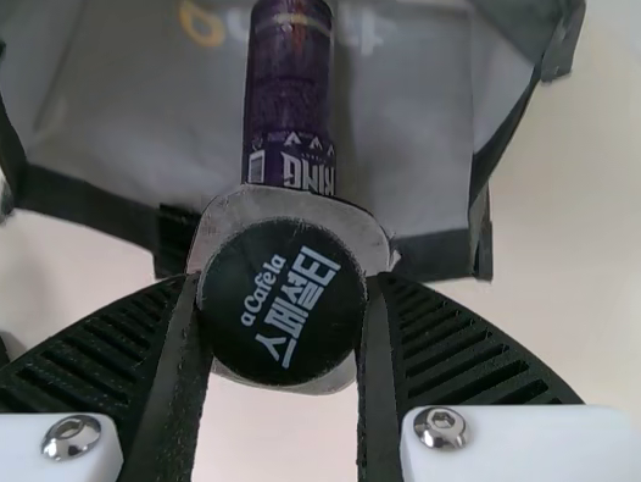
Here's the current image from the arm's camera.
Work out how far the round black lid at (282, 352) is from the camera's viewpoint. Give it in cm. 10.8
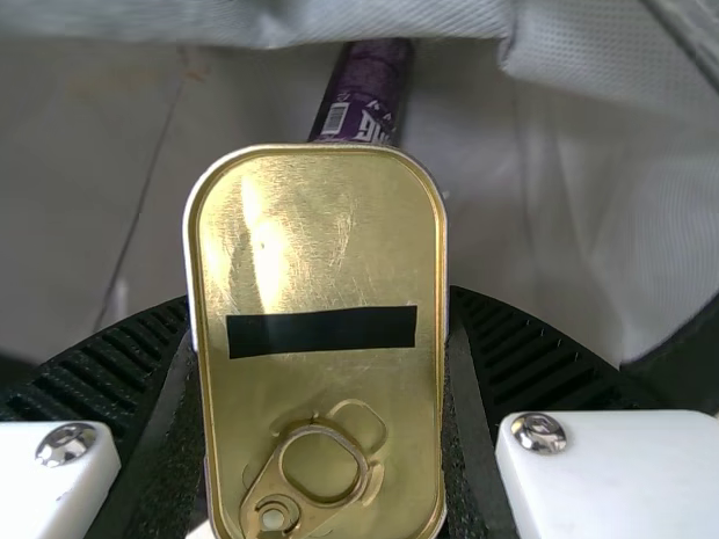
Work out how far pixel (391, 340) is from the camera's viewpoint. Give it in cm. 10.1
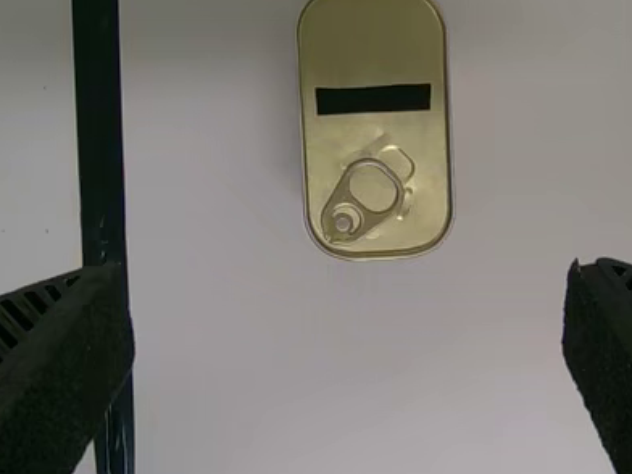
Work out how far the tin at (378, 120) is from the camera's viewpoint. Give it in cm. 23.6
